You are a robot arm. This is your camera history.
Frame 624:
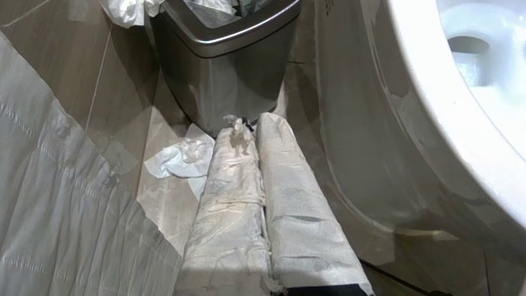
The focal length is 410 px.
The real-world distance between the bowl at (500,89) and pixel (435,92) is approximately 289 mm.
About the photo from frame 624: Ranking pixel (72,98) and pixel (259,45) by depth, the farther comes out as pixel (259,45).
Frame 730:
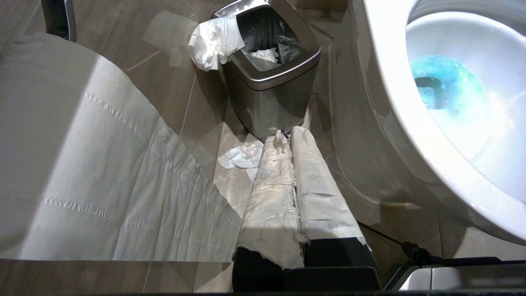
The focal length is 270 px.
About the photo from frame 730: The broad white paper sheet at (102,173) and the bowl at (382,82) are 354 mm apart.
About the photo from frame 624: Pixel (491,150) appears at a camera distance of 351 mm.
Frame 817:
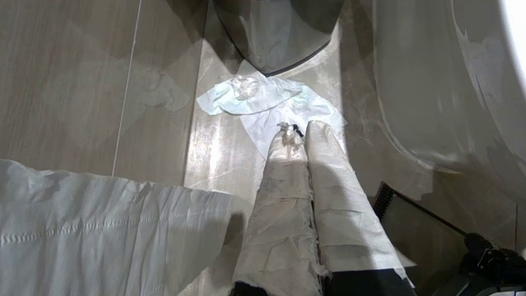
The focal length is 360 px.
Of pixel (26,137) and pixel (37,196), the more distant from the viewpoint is pixel (26,137).
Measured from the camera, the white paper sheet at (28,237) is 125 mm away.
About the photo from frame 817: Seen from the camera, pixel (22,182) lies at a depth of 118 mm.
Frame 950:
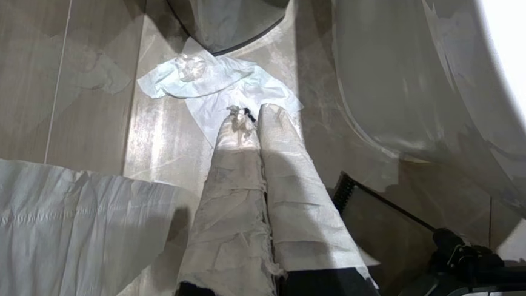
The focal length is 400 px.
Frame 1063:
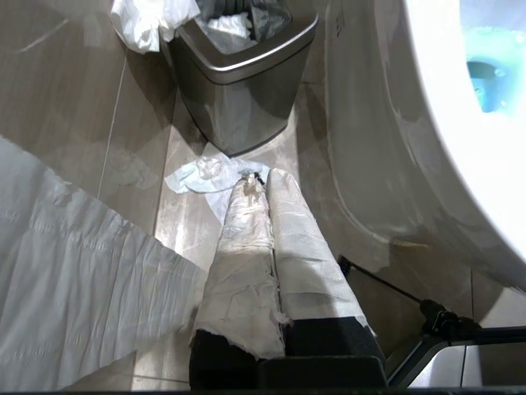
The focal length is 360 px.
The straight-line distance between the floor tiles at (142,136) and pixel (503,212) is 497 mm.
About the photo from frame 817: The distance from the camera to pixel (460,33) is 328 mm.
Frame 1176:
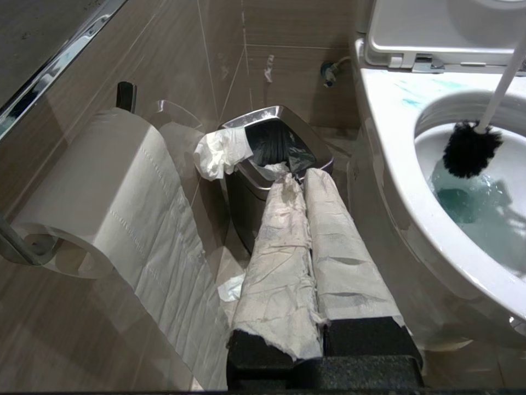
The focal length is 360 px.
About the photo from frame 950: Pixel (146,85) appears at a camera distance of 666 mm.
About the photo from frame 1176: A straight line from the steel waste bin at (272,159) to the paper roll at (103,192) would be 659 mm long.
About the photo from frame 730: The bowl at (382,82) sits 368 mm from the camera.
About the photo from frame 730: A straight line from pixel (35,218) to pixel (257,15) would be 623 mm long.
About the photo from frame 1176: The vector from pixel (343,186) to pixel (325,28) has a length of 448 mm.
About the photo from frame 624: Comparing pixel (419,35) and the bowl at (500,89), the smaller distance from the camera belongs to pixel (419,35).
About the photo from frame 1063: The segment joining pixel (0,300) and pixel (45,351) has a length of 51 mm.
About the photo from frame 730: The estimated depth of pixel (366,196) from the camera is 769 mm.
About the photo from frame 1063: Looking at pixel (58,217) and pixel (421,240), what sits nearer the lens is pixel (58,217).
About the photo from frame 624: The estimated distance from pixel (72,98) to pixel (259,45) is 257 mm.
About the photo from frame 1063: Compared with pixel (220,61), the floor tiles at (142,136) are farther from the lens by 124 mm.
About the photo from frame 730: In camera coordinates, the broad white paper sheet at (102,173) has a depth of 150 mm.
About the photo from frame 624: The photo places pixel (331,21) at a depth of 832 mm.
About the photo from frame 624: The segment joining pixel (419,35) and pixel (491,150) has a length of 117 mm.
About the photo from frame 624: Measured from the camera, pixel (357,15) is 524 mm away.
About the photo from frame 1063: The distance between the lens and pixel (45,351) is 163 mm.
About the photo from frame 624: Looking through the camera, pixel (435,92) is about 368 mm away.
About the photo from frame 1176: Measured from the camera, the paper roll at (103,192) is 220 mm away.
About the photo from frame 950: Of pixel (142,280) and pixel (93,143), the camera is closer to pixel (93,143).
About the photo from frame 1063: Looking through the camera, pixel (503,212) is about 295 mm away.
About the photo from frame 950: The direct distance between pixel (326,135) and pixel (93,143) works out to 392 mm.
